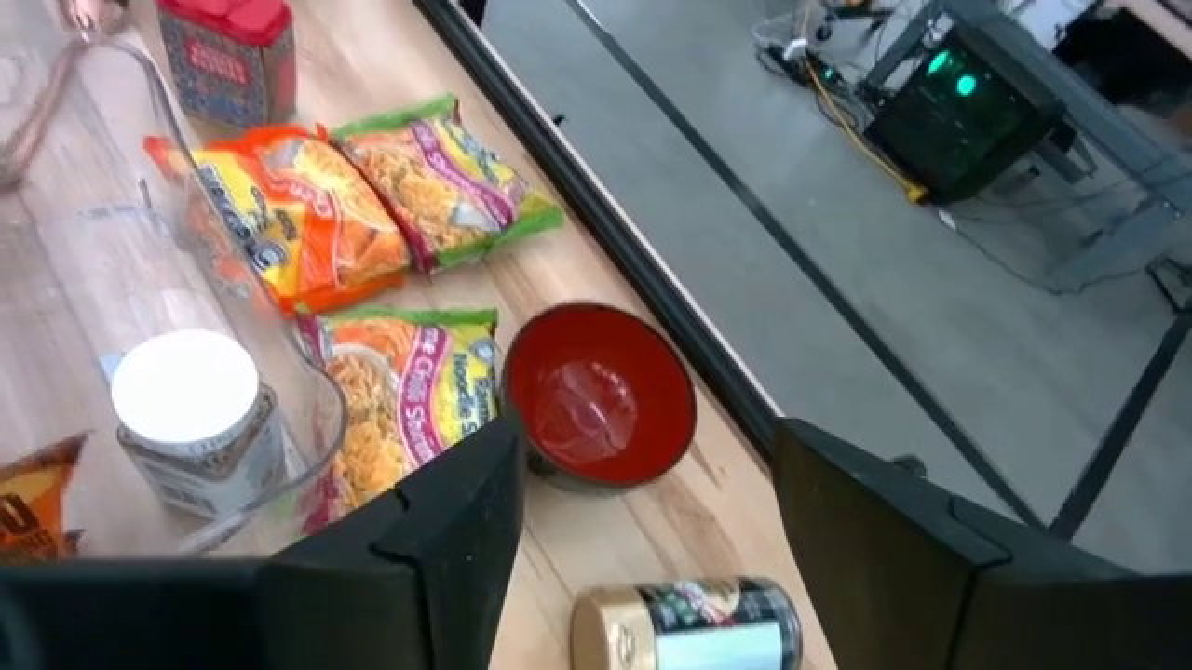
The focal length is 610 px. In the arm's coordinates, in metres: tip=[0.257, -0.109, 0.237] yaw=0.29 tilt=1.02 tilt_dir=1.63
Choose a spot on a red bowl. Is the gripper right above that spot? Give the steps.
Red bowl: at (596, 395)
Where the gripper would land: (440, 649)
Gap right in the image ≈ 0.068 m
Gap up in the image ≈ 0.138 m
Image right, in the arm's axes = (cos(yaw), sin(yaw)) = (cos(0.29), sin(0.29)) = (0.958, 0.286)
Image up, in the arm's axes = (-sin(yaw), cos(yaw)) = (-0.286, 0.958)
Move = gap right · image right + gap up · image up = 0.068 · (0.958, 0.286) + 0.138 · (-0.286, 0.958) = (0.026, 0.152) m
New position = tip + move = (0.257, -0.109) + (0.026, 0.152) = (0.283, 0.043) m
Distance to move = √(0.026² + 0.152²) = 0.154 m
Lined up (within 0.02 m)? 0.154 ≥ 0.02, so no
